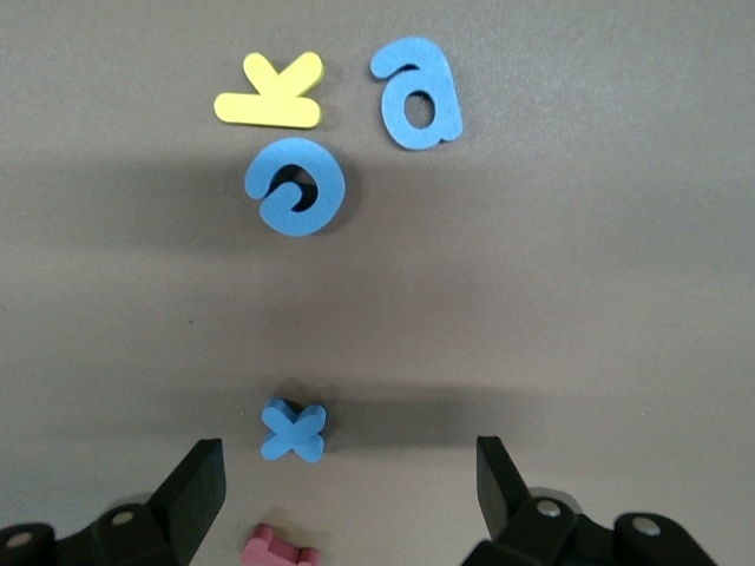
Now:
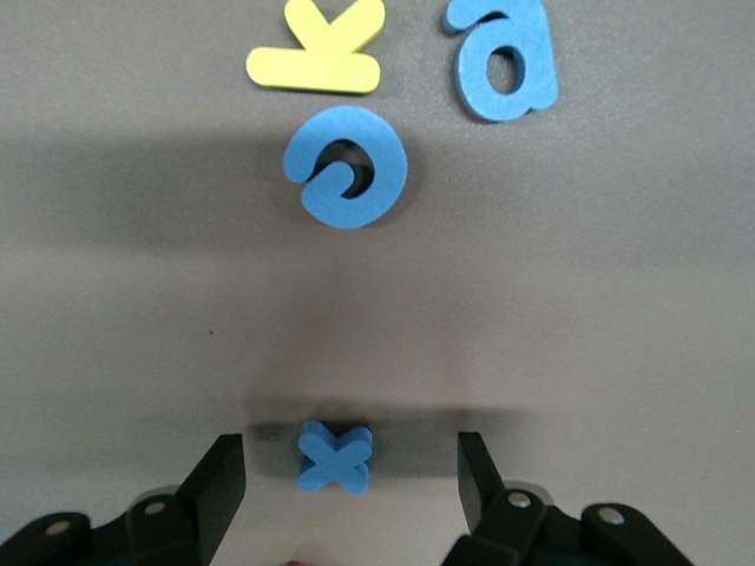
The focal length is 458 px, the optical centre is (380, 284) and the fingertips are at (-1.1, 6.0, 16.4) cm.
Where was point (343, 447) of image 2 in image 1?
[299, 421]
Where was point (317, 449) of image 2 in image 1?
[278, 422]
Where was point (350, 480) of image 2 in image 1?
[307, 449]
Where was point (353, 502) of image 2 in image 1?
[310, 469]
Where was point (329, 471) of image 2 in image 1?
[288, 441]
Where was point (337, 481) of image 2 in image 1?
[296, 450]
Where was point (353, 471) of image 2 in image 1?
[308, 441]
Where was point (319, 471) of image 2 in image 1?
[279, 441]
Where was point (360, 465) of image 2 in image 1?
[314, 436]
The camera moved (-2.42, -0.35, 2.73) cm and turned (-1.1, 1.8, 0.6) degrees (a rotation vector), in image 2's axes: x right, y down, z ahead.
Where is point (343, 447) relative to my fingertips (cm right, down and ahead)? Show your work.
In image 1: (299, 421)
Lens distortion: small
With the camera's turn undone = (299, 421) rotated by (1.1, -1.8, -0.6) degrees = (286, 413)
Parallax in x = 286 - 343 = -57 px
Pixels from centre = 286 - 380 = -94 px
Depth = (focal length × move right - pixels from centre × move ahead) / parallax = (458 × (-2.42) - (-94) × 2.73) / (-57) = (-1108.36 - (-256.62)) / (-57) = -851.74 / (-57) = 14.9 cm
Right of the camera = (x - centre x) × depth / focal length = (343 - 380) × 14.9 / 458 = -1.2 cm
Down from the camera = (y - centre y) × depth / focal length = (447 - 284) × 14.9 / 458 = 5.3 cm
Offset = (right, down, depth) - fingertips = (-1.2, 5.3, 14.9) - (-1.1, 6.0, 16.4) = (-0.1, -0.7, -1.5) cm
If I closed now, would that point be between the fingertips? yes
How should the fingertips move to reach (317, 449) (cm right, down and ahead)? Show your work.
In image 1: (278, 422)
Lens distortion: small
With the camera's turn undone = (278, 422) rotated by (1.1, -1.8, -0.6) degrees = (265, 415)
Parallax in x = 265 - 317 = -52 px
Pixels from centre = 265 - 380 = -115 px
Depth = (focal length × move right - pixels from centre × move ahead) / parallax = (458 × (-2.42) - (-115) × 2.73) / (-52) = (-1108.36 - (-313.95)) / (-52) = -794.41 / (-52) = 15.3 cm
Right of the camera = (x - centre x) × depth / focal length = (317 - 380) × 15.3 / 458 = -2.1 cm
Down from the camera = (y - centre y) × depth / focal length = (449 - 284) × 15.3 / 458 = 5.5 cm
Offset = (right, down, depth) - fingertips = (-2.1, 5.5, 15.3) - (-1.1, 6.0, 16.4) = (-1.0, -0.5, -1.1) cm
If I closed now, would that point be between the fingertips? yes
